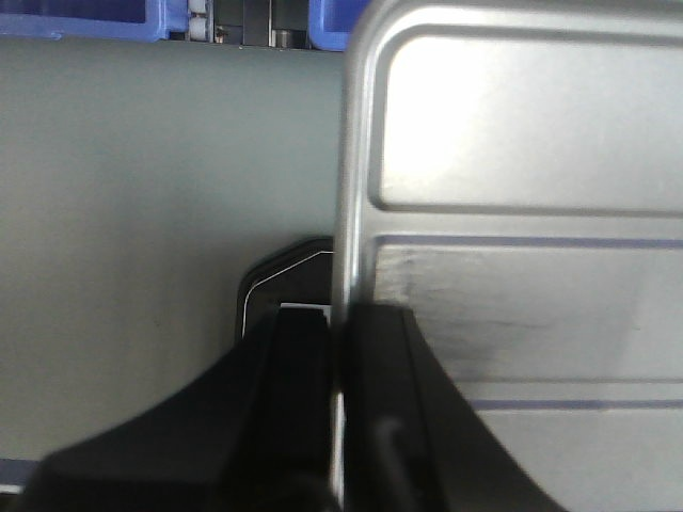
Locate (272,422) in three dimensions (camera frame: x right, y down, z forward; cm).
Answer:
(-0.8, 2.8, 7.6)

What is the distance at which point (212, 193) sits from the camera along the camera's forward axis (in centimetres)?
88.2

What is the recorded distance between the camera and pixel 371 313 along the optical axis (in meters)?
0.111

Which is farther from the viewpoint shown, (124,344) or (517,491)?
(124,344)

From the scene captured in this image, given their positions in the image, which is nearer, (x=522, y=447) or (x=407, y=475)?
(x=407, y=475)

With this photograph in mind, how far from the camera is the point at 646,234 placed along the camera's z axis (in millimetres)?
123

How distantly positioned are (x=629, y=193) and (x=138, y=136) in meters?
0.921

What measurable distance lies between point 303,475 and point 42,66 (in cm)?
113.7

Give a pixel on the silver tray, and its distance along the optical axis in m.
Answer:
(513, 128), 0.113 m

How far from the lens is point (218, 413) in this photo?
2.78 inches

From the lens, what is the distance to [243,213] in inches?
36.94

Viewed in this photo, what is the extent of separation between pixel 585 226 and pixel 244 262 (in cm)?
89.0

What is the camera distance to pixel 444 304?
12.3cm

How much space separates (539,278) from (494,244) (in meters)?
0.014

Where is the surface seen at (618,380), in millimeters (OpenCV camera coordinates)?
(72, 37, 133)

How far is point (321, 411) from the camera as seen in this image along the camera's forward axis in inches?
3.15

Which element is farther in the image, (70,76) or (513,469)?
(70,76)

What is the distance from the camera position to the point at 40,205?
3.128 ft
